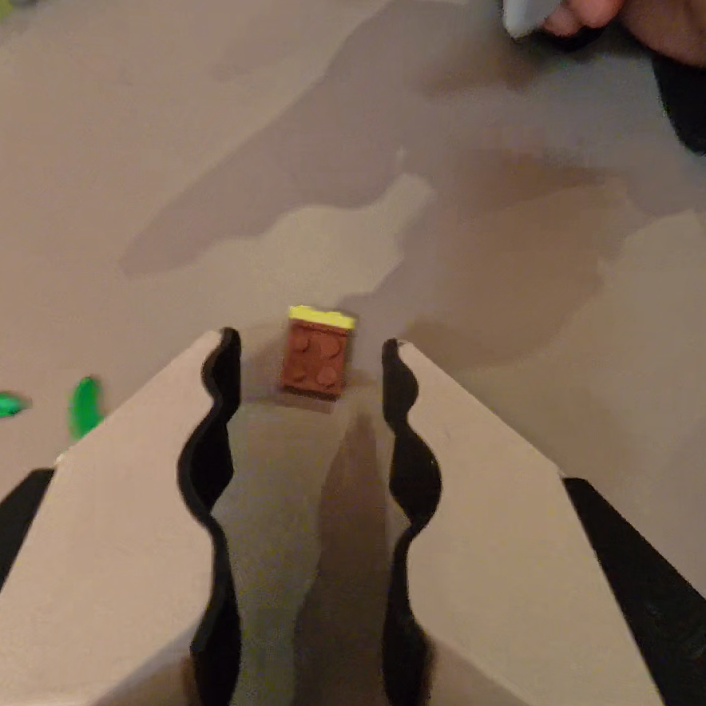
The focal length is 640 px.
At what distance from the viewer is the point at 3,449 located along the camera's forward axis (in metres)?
0.143

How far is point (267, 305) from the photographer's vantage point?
0.173 meters

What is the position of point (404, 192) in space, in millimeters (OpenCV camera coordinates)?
(15, -47, 198)

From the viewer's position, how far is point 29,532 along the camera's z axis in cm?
8.0

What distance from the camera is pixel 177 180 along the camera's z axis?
0.181 metres

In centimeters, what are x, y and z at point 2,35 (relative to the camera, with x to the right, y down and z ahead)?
(-9.9, -8.8, 18.4)

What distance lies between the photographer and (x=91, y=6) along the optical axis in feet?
0.642

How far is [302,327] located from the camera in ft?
0.543

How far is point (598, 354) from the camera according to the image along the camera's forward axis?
19.3 centimetres

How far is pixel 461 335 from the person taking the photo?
0.605ft

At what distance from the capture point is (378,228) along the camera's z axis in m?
0.191
